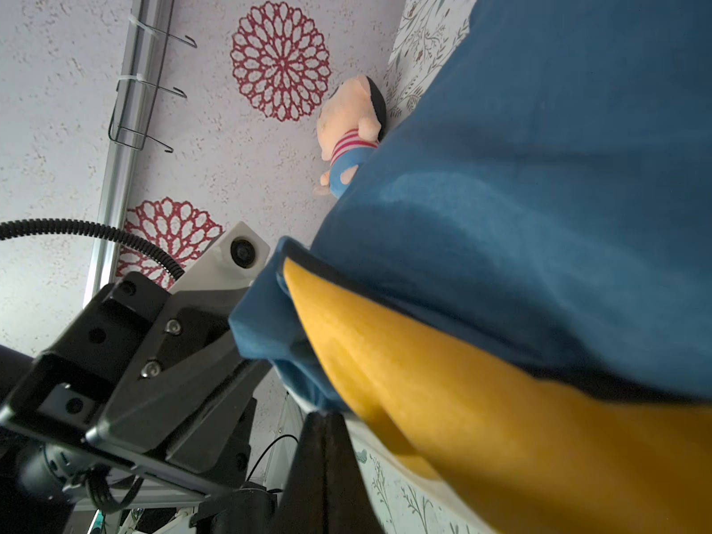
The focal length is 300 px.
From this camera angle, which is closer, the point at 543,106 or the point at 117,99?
the point at 543,106

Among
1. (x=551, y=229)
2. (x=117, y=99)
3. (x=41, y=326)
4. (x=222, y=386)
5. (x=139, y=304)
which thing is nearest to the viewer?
(x=551, y=229)

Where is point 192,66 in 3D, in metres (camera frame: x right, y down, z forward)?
(-0.256, -0.292, 0.437)

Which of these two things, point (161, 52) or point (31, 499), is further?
point (161, 52)

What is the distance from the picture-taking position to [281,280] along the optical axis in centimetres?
9.6

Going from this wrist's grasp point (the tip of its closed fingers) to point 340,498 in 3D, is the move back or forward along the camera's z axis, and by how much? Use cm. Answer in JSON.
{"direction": "back", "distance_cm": 3.3}

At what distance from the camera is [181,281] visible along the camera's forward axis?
15.6 cm

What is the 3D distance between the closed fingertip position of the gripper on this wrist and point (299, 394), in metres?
0.014

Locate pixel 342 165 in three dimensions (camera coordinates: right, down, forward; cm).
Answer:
(-2.0, -12.6, 39.5)

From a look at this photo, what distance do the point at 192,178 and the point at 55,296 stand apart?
28.5cm

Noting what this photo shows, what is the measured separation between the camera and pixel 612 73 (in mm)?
69

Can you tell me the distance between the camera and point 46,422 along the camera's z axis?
10.1 cm

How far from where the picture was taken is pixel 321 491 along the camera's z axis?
0.066 m

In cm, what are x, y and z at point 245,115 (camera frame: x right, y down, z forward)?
(-18.8, -23.9, 48.5)

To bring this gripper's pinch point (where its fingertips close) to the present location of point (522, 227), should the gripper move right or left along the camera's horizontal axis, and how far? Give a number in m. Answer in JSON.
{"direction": "right", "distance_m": 0.044}

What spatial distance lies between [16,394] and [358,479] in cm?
12.2

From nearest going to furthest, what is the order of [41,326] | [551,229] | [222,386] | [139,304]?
[551,229] < [222,386] < [139,304] < [41,326]

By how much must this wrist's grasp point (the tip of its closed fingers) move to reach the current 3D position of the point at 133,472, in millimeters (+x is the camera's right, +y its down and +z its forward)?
(-84, 31, 21)

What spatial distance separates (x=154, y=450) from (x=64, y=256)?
51.6cm

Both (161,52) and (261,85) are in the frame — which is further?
(261,85)

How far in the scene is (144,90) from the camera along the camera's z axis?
1.317ft

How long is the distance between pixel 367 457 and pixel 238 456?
0.238m

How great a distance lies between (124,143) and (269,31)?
0.930 feet

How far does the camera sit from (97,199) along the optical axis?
43.0 cm

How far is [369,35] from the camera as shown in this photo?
530 millimetres

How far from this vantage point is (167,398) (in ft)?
0.323

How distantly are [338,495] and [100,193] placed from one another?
1.849 feet
